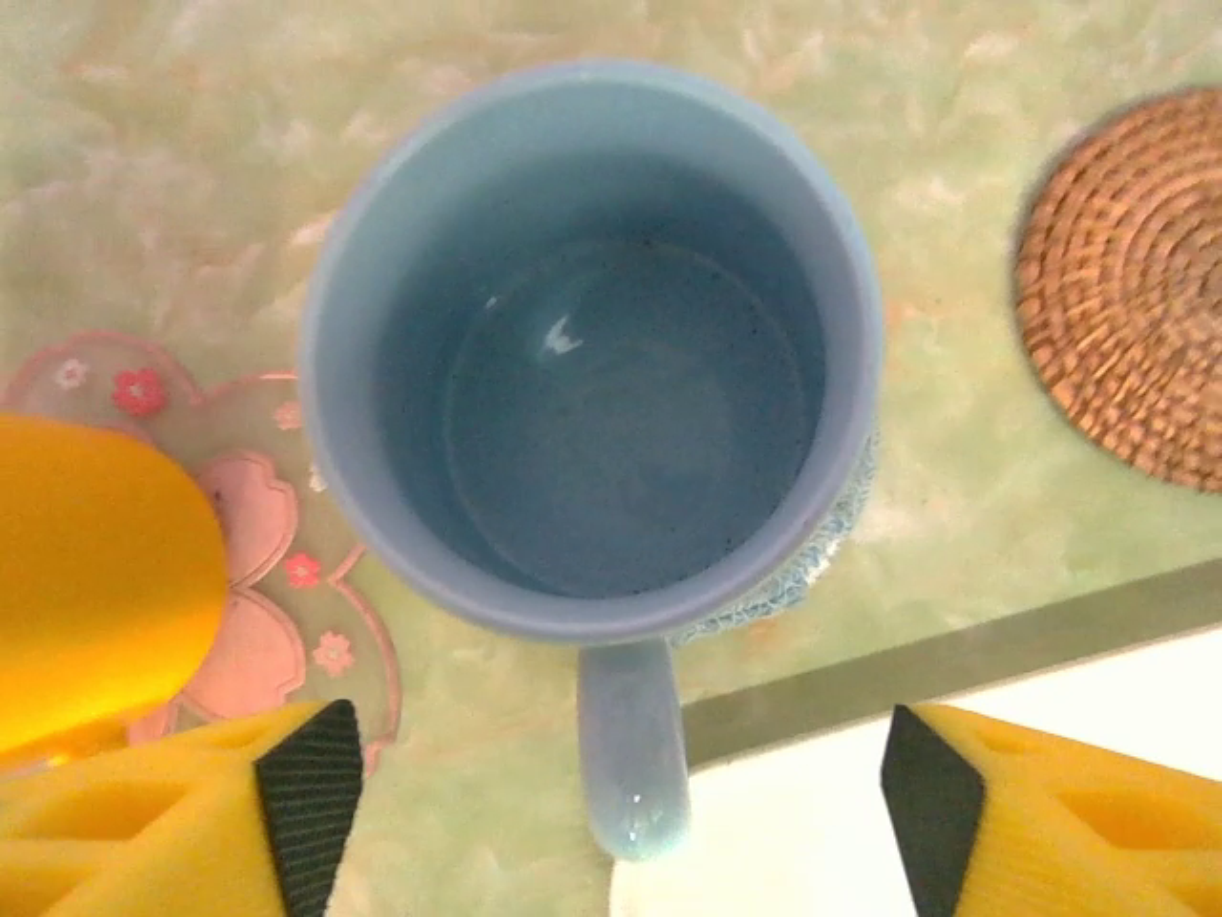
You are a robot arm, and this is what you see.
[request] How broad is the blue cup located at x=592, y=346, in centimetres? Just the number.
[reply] 8.5
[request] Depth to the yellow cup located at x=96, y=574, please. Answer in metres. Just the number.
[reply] 0.153
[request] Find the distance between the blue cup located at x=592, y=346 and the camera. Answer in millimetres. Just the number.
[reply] 200
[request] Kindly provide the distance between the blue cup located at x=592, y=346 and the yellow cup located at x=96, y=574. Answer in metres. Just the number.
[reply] 0.124
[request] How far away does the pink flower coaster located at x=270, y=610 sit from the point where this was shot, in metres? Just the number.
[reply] 0.206
